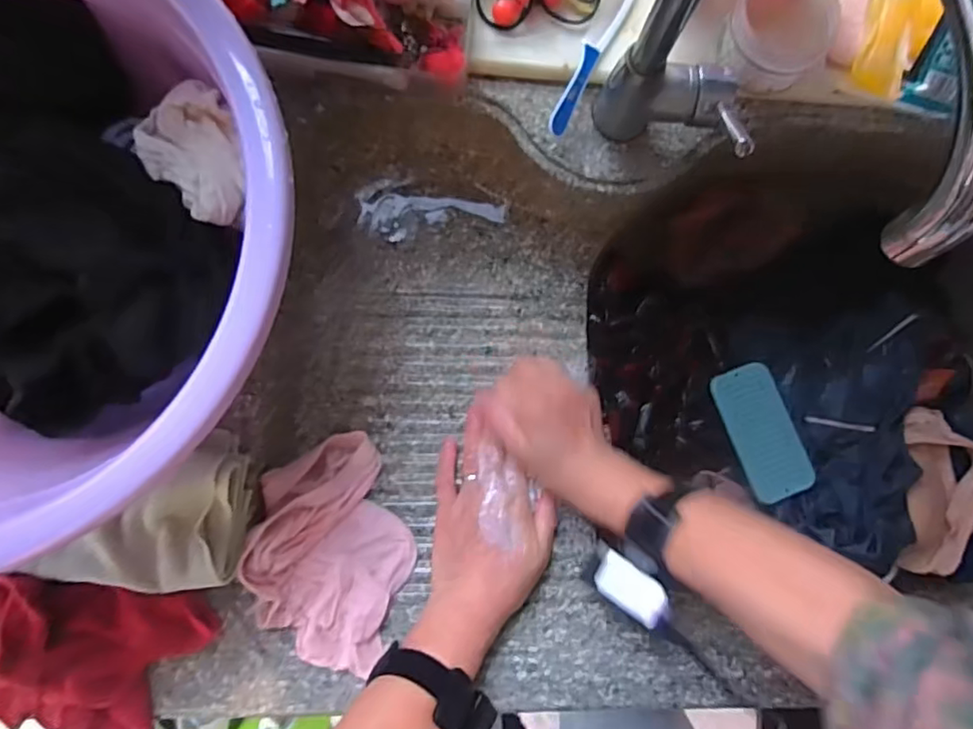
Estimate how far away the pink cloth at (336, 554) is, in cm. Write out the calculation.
Edge pixels: (357, 430), (357, 677)
Physical size ≈ 20.1 cm
Size in the image = 677 - 430 = 247 px
Focal length ≈ 580 px
Depth = focal length × physical size / size in the image = 580 × 20.1 / 247 = 47.2 cm
